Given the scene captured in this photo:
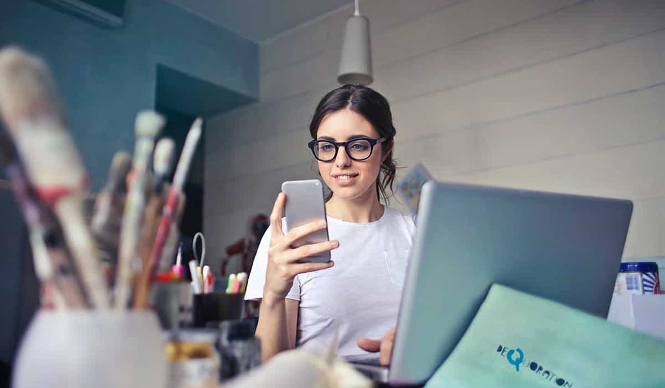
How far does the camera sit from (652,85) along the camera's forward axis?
229 cm

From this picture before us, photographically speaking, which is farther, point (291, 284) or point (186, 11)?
point (186, 11)

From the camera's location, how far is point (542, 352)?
0.67 metres

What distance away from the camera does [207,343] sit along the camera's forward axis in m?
0.47

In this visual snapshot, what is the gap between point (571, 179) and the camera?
2.47m

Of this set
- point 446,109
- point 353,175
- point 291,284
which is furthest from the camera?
point 446,109

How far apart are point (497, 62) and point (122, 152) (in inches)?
104

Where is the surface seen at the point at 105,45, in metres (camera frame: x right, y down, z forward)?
(-1.36, -0.89, 3.10)

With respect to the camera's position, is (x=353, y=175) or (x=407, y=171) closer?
(x=353, y=175)

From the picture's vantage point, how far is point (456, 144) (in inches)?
114

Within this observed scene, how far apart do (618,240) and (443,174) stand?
2.10 meters

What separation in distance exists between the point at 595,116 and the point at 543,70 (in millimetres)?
366

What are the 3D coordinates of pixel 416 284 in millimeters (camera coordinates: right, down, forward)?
(102, 111, 630)

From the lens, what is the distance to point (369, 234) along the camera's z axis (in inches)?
59.9

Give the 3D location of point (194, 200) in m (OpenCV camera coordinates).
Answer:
(-1.12, 0.06, 4.19)

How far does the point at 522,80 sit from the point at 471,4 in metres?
0.59

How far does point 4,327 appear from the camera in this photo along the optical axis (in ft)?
2.06

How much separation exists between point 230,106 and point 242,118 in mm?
138

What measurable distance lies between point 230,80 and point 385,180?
218cm

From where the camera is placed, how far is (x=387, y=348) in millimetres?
786

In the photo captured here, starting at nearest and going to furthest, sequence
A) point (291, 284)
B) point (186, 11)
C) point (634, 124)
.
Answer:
point (291, 284)
point (634, 124)
point (186, 11)

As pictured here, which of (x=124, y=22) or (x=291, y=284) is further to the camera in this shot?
(x=124, y=22)

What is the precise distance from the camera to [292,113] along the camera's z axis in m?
3.76
